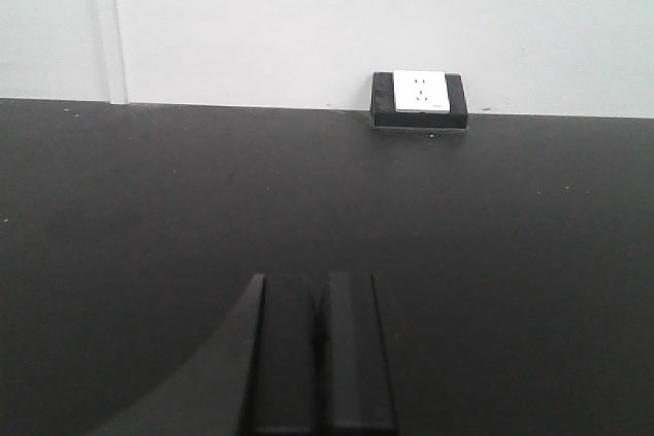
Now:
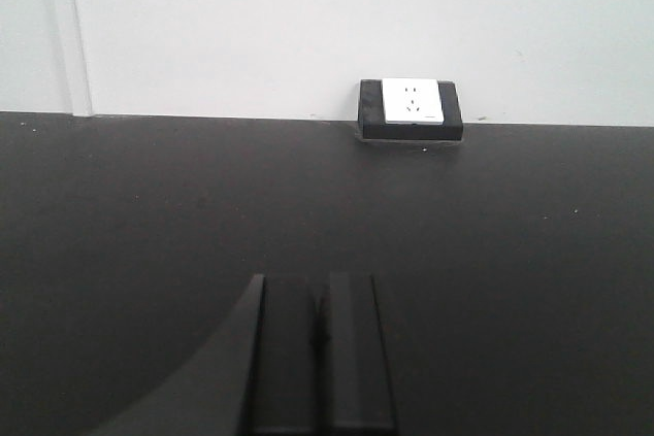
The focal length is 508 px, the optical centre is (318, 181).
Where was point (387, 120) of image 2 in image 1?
[397, 108]
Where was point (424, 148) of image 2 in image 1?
[431, 135]
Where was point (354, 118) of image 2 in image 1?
[367, 107]
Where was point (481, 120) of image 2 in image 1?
[485, 110]
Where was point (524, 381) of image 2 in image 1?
[507, 317]
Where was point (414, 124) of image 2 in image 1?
[422, 112]
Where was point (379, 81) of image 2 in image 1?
[390, 74]
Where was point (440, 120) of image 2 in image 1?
[447, 109]
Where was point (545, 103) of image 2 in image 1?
[546, 95]
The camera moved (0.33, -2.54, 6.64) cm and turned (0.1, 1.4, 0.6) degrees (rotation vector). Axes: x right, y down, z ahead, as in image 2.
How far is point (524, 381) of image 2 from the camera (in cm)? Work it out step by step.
Match in image 1: (507, 317)
Lens distortion: small
Corrected for the turn = (507, 317) rotated by (-0.1, -1.4, -0.6) degrees = (494, 315)
Parallax in y = 315 - 381 = -66 px
Pixels from centre = 315 - 181 = 134 px
Depth = (focal length * move down - pixels from centre * move ahead) / parallax = (508 * (-2.54) - 134 * 6.64) / (-66) = (-1290.32 - 889.76) / (-66) = -2180.08 / (-66) = 33.0 cm
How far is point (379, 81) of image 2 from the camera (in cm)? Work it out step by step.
Match in image 1: (390, 74)
Lens distortion: small
Corrected for the turn = (390, 74) rotated by (-0.1, -1.4, -0.6) degrees = (376, 75)
Parallax in y = 75 - 81 = -6 px, too small to triangulate
Estimated depth: about 78.8 cm
